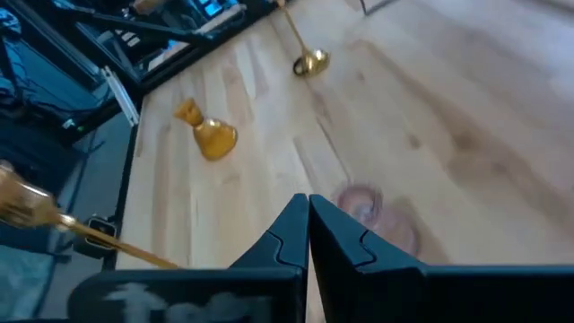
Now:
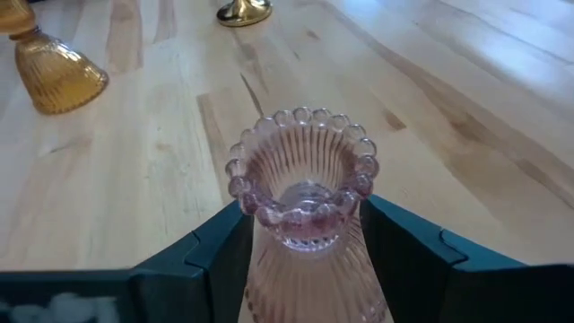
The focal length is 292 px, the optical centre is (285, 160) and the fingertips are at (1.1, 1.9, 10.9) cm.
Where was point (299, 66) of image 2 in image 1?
[353, 106]
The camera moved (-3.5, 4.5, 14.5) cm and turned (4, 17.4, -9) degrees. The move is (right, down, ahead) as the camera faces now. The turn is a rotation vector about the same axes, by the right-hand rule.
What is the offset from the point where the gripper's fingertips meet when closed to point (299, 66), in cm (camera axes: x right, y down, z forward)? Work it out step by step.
Same point in image 1: (353, 106)
Lens distortion: small
With the camera's turn undone = (353, 106) rotated by (-4, -17.4, 9) degrees = (269, 132)
Parallax in y = 132 - 66 = 66 px
Pixels from centre = 132 - 160 = -28 px
Depth = (focal length · move down - pixels from centre · move ahead) / parallax = (292 · 4.5 - (-28) · 14.5) / 66 = (1314 - (-406)) / 66 = 1720 / 66 = 26.1 cm
Right of the camera = (x - centre x) · depth / focal length = (299 - 285) · 26.1 / 292 = 1.3 cm
Down from the camera = (y - centre y) · depth / focal length = (66 - 160) · 26.1 / 292 = -8.4 cm
Offset = (right, down, depth) - fingertips = (1.3, -8.4, 26.1) - (1.1, 1.9, 10.9) = (0.2, -10.3, 15.2) cm
Between the fingers? no
